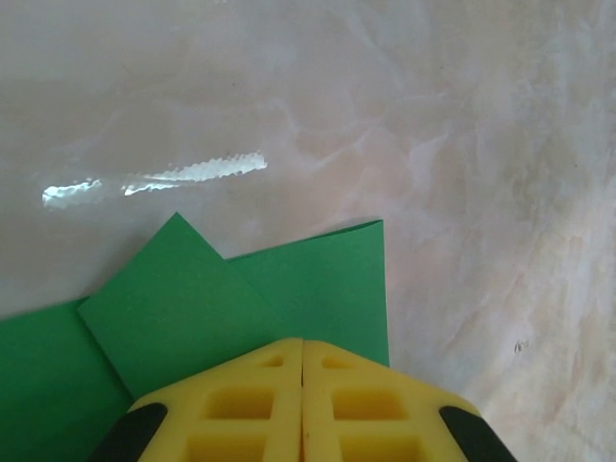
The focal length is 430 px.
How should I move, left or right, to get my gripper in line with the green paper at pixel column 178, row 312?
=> The green paper at pixel column 178, row 312? left.
